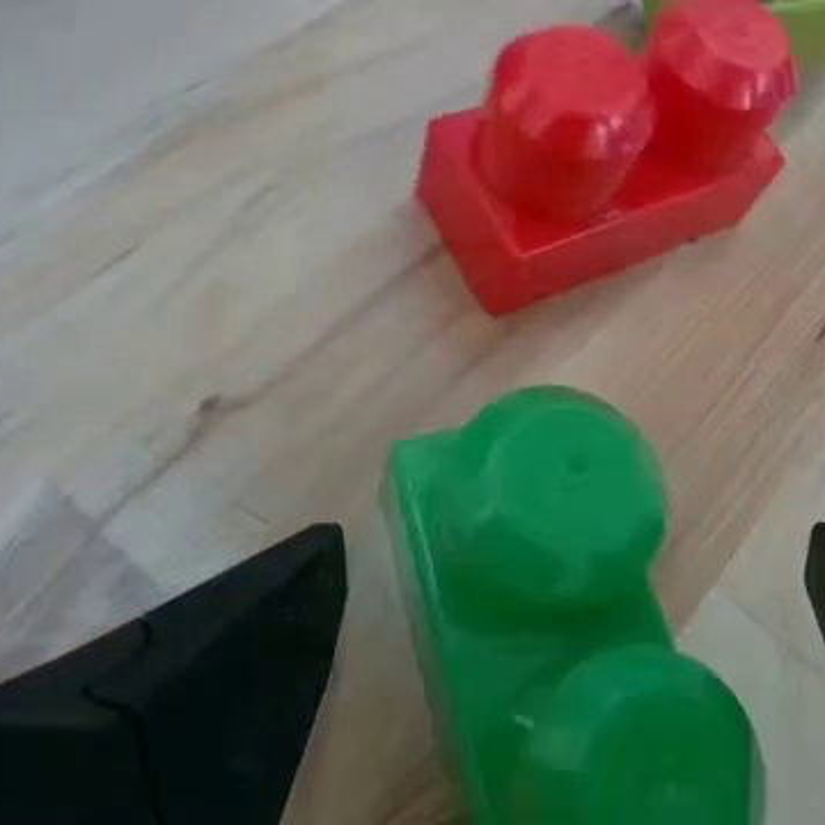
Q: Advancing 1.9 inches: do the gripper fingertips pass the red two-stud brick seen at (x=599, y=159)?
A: Yes
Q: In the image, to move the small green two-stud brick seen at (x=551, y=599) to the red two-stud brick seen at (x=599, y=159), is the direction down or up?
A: Up
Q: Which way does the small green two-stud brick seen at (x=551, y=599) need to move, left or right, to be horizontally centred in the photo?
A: Left
